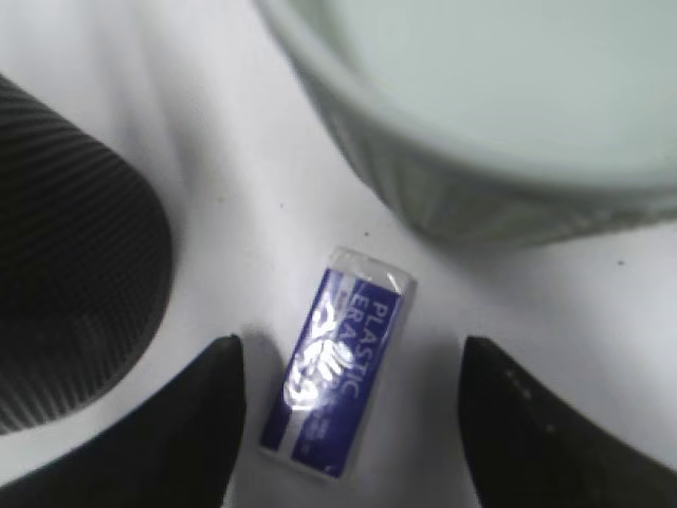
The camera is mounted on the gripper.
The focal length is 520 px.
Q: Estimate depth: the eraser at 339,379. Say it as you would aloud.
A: twelve centimetres
